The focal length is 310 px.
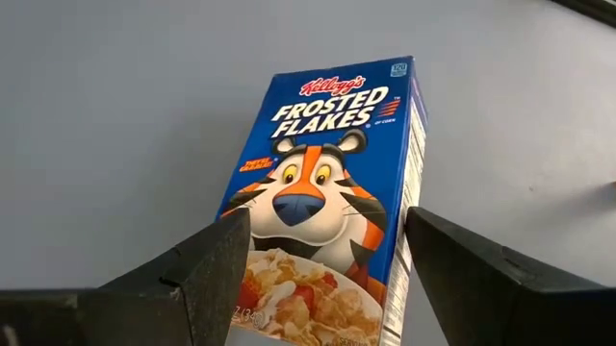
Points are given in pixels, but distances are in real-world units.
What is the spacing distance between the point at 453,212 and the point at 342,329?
0.454 ft

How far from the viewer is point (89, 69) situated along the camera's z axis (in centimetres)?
16.5

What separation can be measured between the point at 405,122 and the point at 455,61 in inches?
7.00

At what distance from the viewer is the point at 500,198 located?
21.3 centimetres

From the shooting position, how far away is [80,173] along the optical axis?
145 millimetres

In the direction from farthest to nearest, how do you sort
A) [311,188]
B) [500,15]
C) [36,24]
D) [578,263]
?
[500,15] → [578,263] → [36,24] → [311,188]

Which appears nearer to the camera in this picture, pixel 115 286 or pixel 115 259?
pixel 115 286

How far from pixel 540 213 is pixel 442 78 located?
12.1cm

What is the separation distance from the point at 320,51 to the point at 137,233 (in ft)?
0.525

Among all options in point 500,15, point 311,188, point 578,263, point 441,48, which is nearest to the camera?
point 311,188

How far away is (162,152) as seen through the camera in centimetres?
16.0

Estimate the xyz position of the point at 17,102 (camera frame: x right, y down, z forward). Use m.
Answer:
(-0.139, -0.033, 0.149)

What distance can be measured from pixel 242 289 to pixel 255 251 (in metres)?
0.013

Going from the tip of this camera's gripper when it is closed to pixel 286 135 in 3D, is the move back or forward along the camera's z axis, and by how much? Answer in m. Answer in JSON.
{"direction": "forward", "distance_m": 0.024}

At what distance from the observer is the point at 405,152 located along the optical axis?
11.1cm

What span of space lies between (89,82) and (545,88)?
13.73 inches

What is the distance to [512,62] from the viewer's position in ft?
0.910

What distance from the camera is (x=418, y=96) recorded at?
0.140m

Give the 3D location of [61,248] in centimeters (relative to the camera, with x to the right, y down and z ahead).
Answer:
(-10.4, 3.3, 13.2)

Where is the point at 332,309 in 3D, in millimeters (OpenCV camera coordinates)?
(8, 41, 92)

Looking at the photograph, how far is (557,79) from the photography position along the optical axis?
0.288 metres

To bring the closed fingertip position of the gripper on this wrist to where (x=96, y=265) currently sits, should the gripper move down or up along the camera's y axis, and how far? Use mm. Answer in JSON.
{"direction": "down", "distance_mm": 23}

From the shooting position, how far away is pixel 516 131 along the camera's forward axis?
0.244 m

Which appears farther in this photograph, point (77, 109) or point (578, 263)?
point (578, 263)

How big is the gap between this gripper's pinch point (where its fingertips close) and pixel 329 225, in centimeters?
0.5

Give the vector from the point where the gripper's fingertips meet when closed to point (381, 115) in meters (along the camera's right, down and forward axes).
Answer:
(0.019, -0.040, 0.013)

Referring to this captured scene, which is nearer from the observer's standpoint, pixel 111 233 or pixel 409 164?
pixel 409 164
